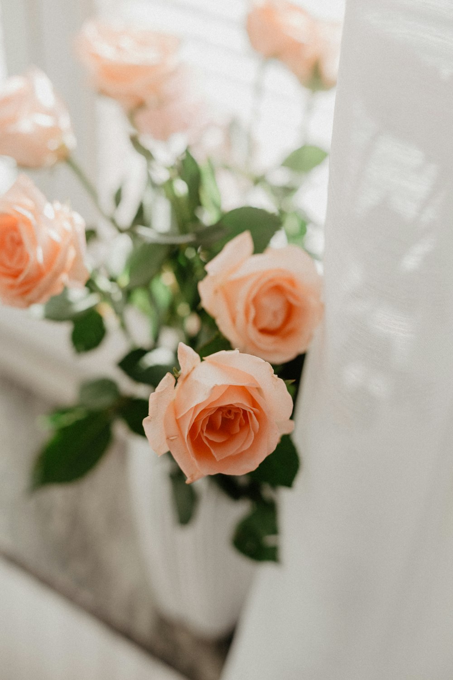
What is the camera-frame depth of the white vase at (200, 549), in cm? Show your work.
Edges: (129, 435), (226, 634)
Real size across the view ≈ 28.5 cm
Size in pixels = √((226 − 129)² + (634 − 435)²) = 221 px
Focal length ≈ 590 px
Distance from the camera = focal length × real size / size in pixels = 590 × 28.5 / 221 = 76.1 cm
